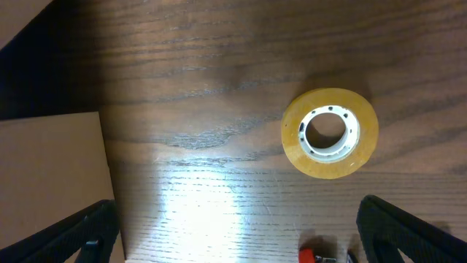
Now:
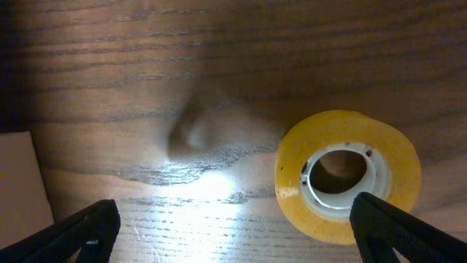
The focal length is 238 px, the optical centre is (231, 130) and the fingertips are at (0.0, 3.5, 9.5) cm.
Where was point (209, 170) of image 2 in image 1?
[232, 135]
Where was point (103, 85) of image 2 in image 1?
[156, 75]
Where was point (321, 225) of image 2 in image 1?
[314, 165]
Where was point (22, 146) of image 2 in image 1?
[94, 121]
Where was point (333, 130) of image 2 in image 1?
[319, 97]
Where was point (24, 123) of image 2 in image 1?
[95, 105]
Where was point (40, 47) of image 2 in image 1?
[111, 50]
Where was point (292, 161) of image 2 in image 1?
[292, 120]
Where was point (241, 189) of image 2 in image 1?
[257, 149]
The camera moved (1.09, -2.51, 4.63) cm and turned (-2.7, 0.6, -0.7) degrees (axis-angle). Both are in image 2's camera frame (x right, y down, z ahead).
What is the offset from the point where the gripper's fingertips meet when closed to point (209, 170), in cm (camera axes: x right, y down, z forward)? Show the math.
In image 1: (232, 135)
Lens distortion: small
Corrected for the turn = (232, 135) rotated by (2.7, -0.6, 0.7) degrees = (230, 124)
Shift in y = 124 − 170 = -46 px
Pixels from centre = 124 − 130 = -6 px
Depth = (focal length × move down − pixels from centre × move ahead) ÷ shift = (238 × (-2.51) − (-6) × 4.63) ÷ (-46) = (-597.38 − (-27.78)) ÷ (-46) = -569.6 ÷ (-46) = 12.4 cm
Right of the camera = (x − centre x) × depth ÷ focal length = (209 − 231) × 12.4 ÷ 238 = -1.1 cm
Down from the camera = (y − centre y) × depth ÷ focal length = (170 − 130) × 12.4 ÷ 238 = 2.1 cm
Offset = (right, down, depth) − fingertips = (-1.1, 2.1, 12.4) − (0.0, 3.5, 9.5) = (-1.1, -1.4, 2.9) cm
Would the fingertips close on that exact spot? no
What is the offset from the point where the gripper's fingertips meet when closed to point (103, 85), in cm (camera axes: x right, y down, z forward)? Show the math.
In image 1: (156, 75)
Lens distortion: small
Corrected for the turn = (156, 75) rotated by (2.7, -0.6, 0.7) degrees = (153, 62)
Shift in x = 153 − 103 = 50 px
Pixels from centre = 153 − 231 = -78 px
Depth = (focal length × move right − pixels from centre × move ahead) ÷ shift = (238 × 1.09 − (-78) × 4.63) ÷ 50 = (259.42 − (-361.14)) ÷ 50 = 620.56 ÷ 50 = 12.4 cm
Right of the camera = (x − centre x) × depth ÷ focal length = (103 − 231) × 12.4 ÷ 238 = -6.7 cm
Down from the camera = (y − centre y) × depth ÷ focal length = (85 − 130) × 12.4 ÷ 238 = -2.3 cm
Offset = (right, down, depth) − fingertips = (-6.7, -2.3, 12.4) − (0.0, 3.5, 9.5) = (-6.7, -5.8, 2.9) cm
Would the fingertips close on that exact spot? no
